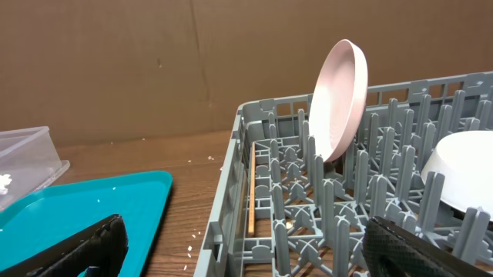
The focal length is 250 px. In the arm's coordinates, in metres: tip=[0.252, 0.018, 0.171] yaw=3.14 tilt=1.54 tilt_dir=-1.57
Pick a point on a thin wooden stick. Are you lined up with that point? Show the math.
Thin wooden stick: pixel (252, 192)
Going straight down, the gripper lands: below the picture
Error right in the picture ≈ -0.014 m
Error up in the picture ≈ 0.225 m
Picture right, in the arm's axes = (cos(yaw), sin(yaw)) = (cos(3.14), sin(3.14)) = (-1.000, 0.002)
Picture up, in the arm's axes = (-sin(yaw), cos(yaw)) = (-0.002, -1.000)
Move = error right * picture right + error up * picture up = -0.014 * (-1.000, 0.002) + 0.225 * (-0.002, -1.000) = (0.014, -0.225) m
Goal = tip + move = (0.252, 0.018) + (0.014, -0.225) = (0.266, -0.207) m
Length of the move = sqrt(0.014^2 + (-0.225)^2) = 0.225 m
Lined up (within 0.02 m)? 0.225 >= 0.02, so no
